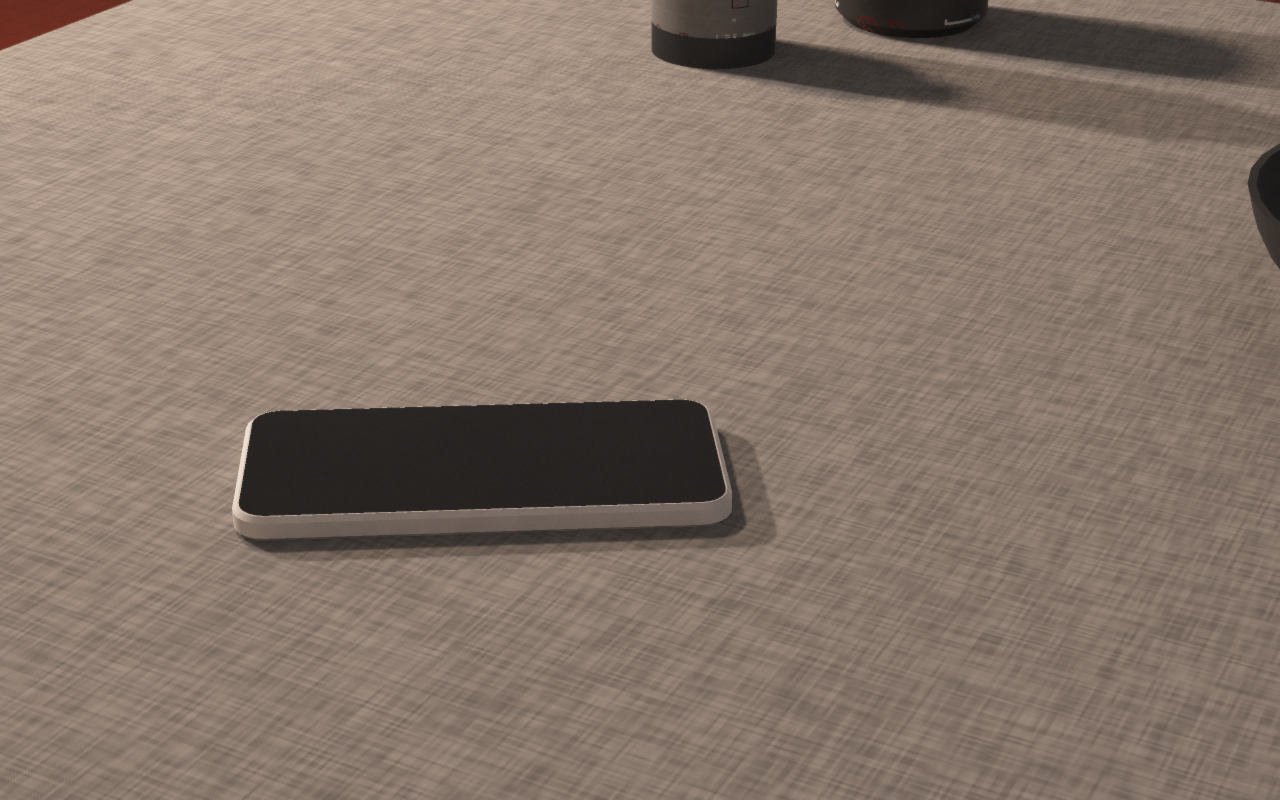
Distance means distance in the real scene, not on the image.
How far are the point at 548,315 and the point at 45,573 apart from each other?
225 mm

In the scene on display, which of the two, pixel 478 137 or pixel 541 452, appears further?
pixel 478 137

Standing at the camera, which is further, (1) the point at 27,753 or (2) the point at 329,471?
(2) the point at 329,471

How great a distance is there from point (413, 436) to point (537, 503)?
58mm

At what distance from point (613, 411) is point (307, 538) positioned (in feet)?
0.367

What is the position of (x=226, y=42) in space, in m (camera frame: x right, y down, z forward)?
(-0.201, -0.174, 1.063)

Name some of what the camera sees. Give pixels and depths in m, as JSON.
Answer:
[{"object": "phone", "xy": [480, 470], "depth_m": 0.657}]

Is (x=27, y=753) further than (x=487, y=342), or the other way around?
(x=487, y=342)

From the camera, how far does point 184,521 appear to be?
64.5 centimetres

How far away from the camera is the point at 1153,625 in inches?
23.57

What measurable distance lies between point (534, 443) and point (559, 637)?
9.8 cm

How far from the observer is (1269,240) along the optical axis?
2.412 feet

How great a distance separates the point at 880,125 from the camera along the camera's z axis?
0.963 meters

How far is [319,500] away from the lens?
64.0cm

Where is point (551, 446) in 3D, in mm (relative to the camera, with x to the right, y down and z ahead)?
(-27, 14, 672)

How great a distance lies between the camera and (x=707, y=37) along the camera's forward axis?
1.025 m

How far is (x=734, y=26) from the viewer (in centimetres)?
102.4

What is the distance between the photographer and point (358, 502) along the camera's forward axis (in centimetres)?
63.9
